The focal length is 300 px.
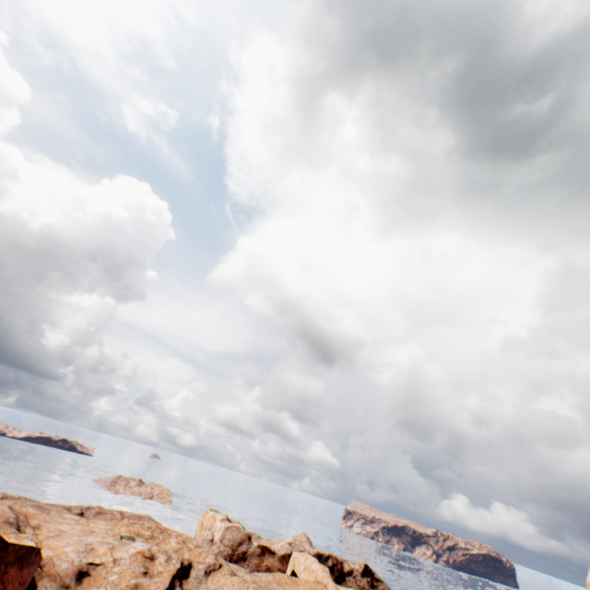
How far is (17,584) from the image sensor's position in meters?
14.1

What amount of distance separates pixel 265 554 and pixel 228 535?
7.77m

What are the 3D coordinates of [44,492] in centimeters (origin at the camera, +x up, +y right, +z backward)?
(-5270, -6671, -7862)

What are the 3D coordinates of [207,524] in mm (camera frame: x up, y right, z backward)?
(-50719, -19288, -65312)

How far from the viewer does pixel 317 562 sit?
53125 mm

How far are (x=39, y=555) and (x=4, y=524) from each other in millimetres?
15523

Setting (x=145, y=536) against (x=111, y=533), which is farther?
(x=145, y=536)

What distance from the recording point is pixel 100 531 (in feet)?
120

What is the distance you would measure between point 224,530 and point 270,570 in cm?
1074

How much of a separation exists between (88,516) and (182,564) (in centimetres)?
2421

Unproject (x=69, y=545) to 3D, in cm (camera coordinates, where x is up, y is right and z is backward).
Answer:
(-2468, -2223, -2909)

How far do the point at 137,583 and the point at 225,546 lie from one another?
33.0 metres

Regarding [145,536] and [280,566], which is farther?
[280,566]

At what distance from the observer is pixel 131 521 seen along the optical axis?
52531mm

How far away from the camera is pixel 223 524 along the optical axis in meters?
57.4

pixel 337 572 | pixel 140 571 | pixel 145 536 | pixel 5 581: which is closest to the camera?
pixel 5 581

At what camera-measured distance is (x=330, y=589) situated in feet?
145

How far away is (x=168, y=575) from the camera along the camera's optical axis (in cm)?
2959

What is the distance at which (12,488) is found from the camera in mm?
74625

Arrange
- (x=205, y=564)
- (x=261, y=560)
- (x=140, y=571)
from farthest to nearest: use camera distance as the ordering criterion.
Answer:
(x=261, y=560) → (x=205, y=564) → (x=140, y=571)

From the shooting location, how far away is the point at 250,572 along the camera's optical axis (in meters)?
48.5

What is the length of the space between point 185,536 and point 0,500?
38005 millimetres

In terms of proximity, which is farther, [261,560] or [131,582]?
[261,560]
